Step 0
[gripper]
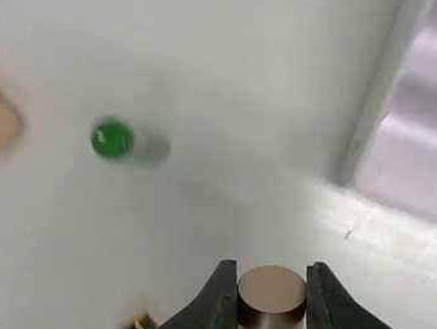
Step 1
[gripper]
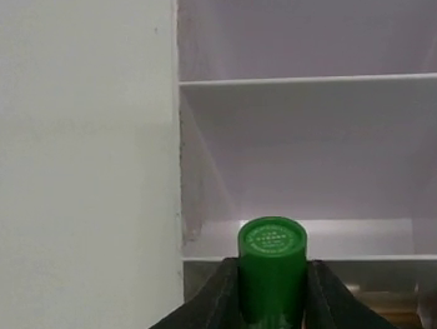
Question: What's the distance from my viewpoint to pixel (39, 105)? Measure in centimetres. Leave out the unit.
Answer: 31.6

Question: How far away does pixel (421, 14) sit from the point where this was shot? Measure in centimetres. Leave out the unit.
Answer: 17.8

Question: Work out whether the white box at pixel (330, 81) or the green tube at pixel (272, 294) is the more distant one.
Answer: white box

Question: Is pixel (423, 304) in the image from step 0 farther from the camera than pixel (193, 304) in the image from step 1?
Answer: Yes

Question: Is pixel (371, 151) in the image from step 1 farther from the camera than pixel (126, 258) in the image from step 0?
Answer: No

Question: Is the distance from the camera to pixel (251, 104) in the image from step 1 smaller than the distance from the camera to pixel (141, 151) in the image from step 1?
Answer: Yes

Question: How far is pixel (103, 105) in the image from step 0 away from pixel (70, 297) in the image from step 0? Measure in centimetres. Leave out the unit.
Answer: 11.1

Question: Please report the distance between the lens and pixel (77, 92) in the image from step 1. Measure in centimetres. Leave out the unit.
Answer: 31.6

